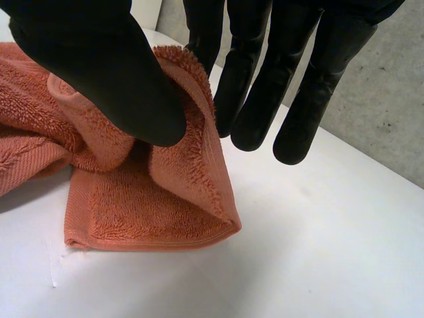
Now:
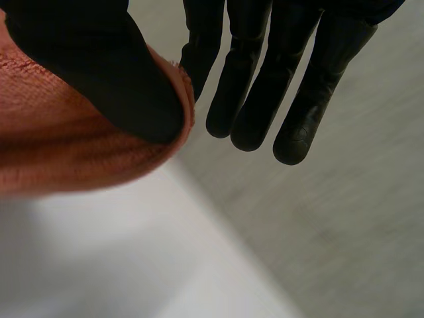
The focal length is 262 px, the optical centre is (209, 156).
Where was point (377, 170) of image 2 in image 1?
out of view
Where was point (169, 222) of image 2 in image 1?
[335, 158]
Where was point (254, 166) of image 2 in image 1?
[407, 87]
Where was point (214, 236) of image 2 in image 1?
[379, 170]
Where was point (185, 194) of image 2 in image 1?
[331, 138]
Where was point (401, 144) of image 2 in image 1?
out of view
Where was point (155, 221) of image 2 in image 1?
[324, 157]
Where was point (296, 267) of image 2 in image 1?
out of view
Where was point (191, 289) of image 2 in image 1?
[389, 208]
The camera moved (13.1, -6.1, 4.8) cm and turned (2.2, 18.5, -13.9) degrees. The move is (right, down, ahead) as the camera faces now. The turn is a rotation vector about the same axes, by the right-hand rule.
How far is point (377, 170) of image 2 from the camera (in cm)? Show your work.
Same point in image 1: out of view, so can't triangulate
Estimated depth: about 48.2 cm
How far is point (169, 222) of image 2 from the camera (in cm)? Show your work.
Same point in image 1: (335, 158)
Lens distortion: small
With the camera's turn undone = (335, 158) rotated by (-2.2, -18.5, 13.9) degrees = (238, 185)
Parallax in x = 238 - 169 = 69 px
Pixels from centre = 238 - 209 = 29 px
Depth = (focal length * move right - pixels from centre * move ahead) / parallax = (262 * 13.1 - 29 * 4.8) / 69 = (3432.2 - 139.2) / 69 = 3293 / 69 = 47.7 cm
